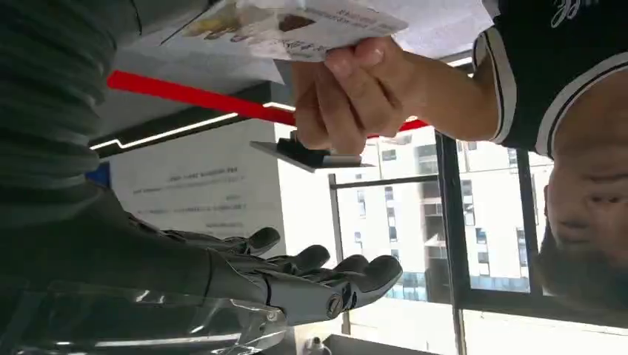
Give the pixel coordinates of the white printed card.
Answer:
(311,22)

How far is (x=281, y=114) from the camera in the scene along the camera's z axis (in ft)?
3.75
